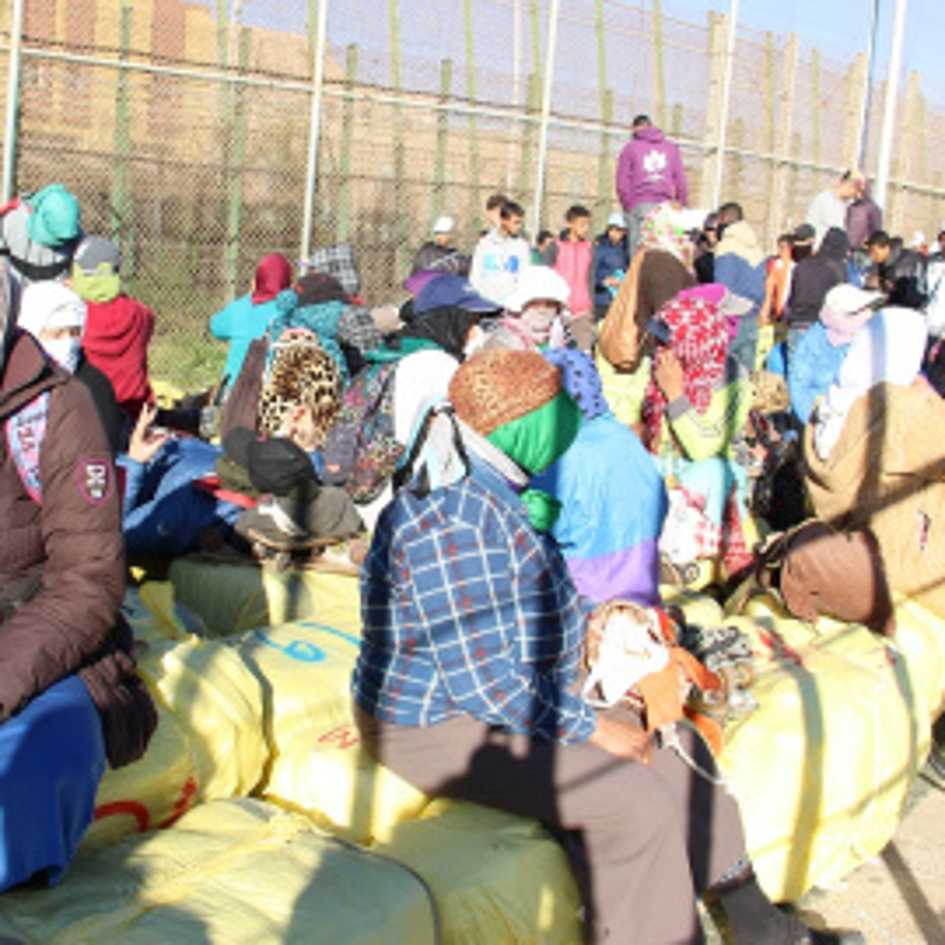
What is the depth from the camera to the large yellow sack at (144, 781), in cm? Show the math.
Edge pixels: (186, 733), (84, 853)
Physical size across the view ≈ 39.5 cm
Size in pixels = √((186 − 84)² + (853 − 733)²) = 157 px
Focal length ≈ 1360 px
Distance = focal length × physical size / size in pixels = 1360 × 39.5 / 157 = 342.2 cm
